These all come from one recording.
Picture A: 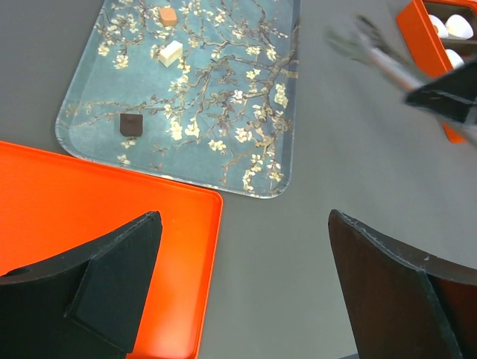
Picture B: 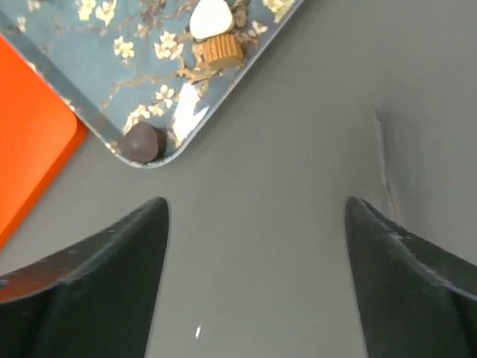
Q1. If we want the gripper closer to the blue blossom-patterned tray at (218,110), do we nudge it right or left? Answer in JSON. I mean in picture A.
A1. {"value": "left"}

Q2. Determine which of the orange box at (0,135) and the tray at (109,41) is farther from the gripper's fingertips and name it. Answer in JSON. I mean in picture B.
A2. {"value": "orange box"}

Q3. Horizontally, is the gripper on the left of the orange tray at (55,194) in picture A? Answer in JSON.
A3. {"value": false}

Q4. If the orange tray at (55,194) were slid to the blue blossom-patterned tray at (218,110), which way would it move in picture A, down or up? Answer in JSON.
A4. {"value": "up"}

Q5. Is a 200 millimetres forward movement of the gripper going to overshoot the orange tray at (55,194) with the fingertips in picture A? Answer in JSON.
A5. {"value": true}

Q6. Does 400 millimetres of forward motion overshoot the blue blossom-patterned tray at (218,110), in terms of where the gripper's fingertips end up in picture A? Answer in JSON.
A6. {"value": true}

